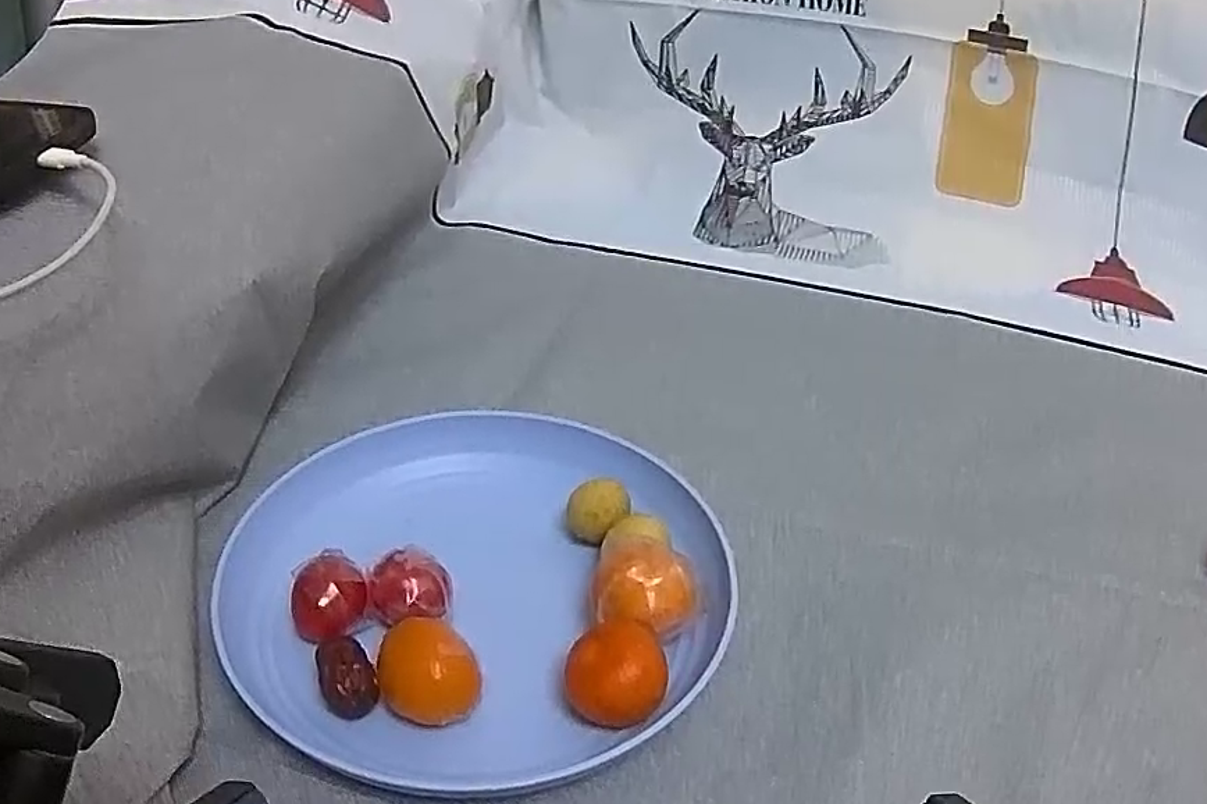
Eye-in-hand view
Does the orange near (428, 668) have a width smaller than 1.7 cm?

No.

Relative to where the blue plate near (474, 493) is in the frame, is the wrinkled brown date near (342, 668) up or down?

Down.

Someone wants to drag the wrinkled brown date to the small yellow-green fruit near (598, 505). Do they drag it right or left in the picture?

Right.

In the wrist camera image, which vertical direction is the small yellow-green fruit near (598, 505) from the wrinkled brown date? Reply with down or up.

Up.

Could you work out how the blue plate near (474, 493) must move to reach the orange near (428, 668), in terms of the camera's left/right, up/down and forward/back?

Left 0.5 cm, down 6.6 cm, back 9.8 cm.

